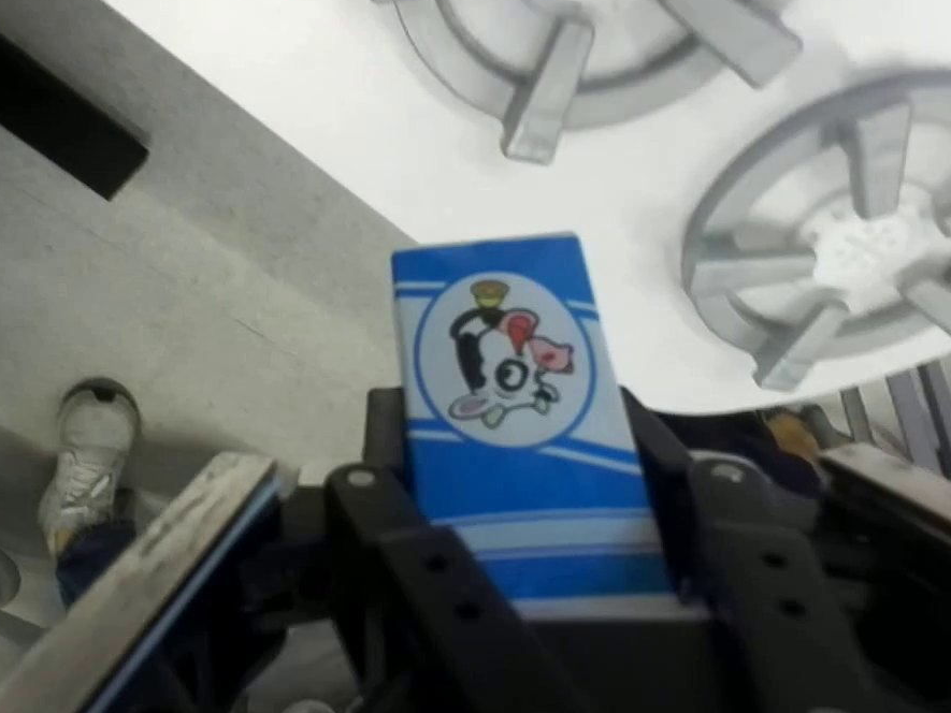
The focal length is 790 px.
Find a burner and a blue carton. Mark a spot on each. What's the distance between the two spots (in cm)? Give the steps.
Burner: pixel (564, 45), depth ≈ 25.3 cm
Blue carton: pixel (526, 469), depth ≈ 13.3 cm
Gap in the image plane ≈ 12.4 cm
Depth gap = 25.3 - 13.3 = 12.0 cm
Straight-line distance = √(gap in the image plane² + depth gap²) = √(12.4² + 12.0²) = 17.3 cm
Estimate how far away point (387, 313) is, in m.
0.99
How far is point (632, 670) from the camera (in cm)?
8.6
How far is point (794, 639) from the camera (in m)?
0.08
